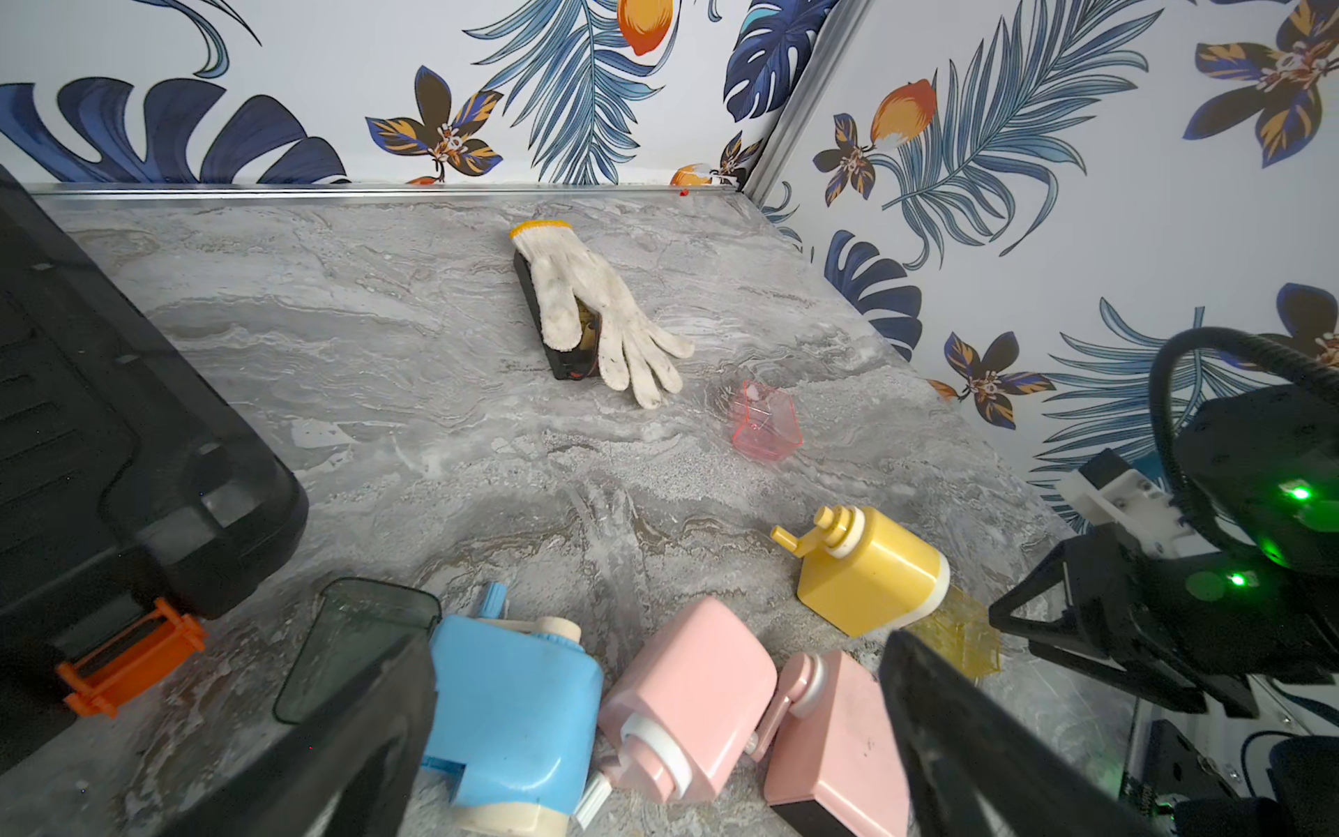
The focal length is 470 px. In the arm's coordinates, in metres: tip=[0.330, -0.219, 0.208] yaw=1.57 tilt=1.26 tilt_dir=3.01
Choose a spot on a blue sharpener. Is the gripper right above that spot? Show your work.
Blue sharpener: pixel (508, 710)
Where the gripper would land: (532, 766)
Error right in the picture ≈ -0.013 m
Error up in the picture ≈ 0.017 m
Picture right, in the arm's axes = (cos(yaw), sin(yaw)) = (cos(1.57), sin(1.57)) = (0.001, 1.000)
Picture up, in the arm's axes = (-sin(yaw), cos(yaw)) = (-1.000, 0.001)
Move = error right × picture right + error up × picture up = -0.013 × (0.001, 1.000) + 0.017 × (-1.000, 0.001) = (-0.017, -0.013) m
Goal = tip + move = (0.330, -0.219) + (-0.017, -0.013) = (0.313, -0.232) m
Distance to move = √((-0.017)² + (-0.013)²) = 0.021 m
Lined up (within 0.02 m)? 0.021 ≥ 0.02, so no
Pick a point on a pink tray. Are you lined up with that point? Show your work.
Pink tray: pixel (766, 424)
Where the gripper would land: (532, 766)
Error right in the picture ≈ 0.185 m
Error up in the picture ≈ 0.261 m
Picture right, in the arm's axes = (cos(yaw), sin(yaw)) = (cos(1.57), sin(1.57)) = (0.001, 1.000)
Picture up, in the arm's axes = (-sin(yaw), cos(yaw)) = (-1.000, 0.001)
Move = error right × picture right + error up × picture up = 0.185 × (0.001, 1.000) + 0.261 × (-1.000, 0.001) = (-0.261, 0.185) m
Goal = tip + move = (0.330, -0.219) + (-0.261, 0.185) = (0.069, -0.034) m
Distance to move = √((-0.261)² + 0.185²) = 0.320 m
Lined up (within 0.02 m)? 0.320 ≥ 0.02, so no
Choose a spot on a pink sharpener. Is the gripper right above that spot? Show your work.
Pink sharpener: pixel (689, 703)
Where the gripper would land: (532, 766)
Error right in the picture ≈ 0.061 m
Error up in the picture ≈ 0.021 m
Picture right, in the arm's axes = (cos(yaw), sin(yaw)) = (cos(1.57), sin(1.57)) = (0.001, 1.000)
Picture up, in the arm's axes = (-sin(yaw), cos(yaw)) = (-1.000, 0.001)
Move = error right × picture right + error up × picture up = 0.061 × (0.001, 1.000) + 0.021 × (-1.000, 0.001) = (-0.021, 0.061) m
Goal = tip + move = (0.330, -0.219) + (-0.021, 0.061) = (0.309, -0.158) m
Distance to move = √((-0.021)² + 0.061²) = 0.065 m
Lined up (within 0.02 m)? 0.065 ≥ 0.02, so no
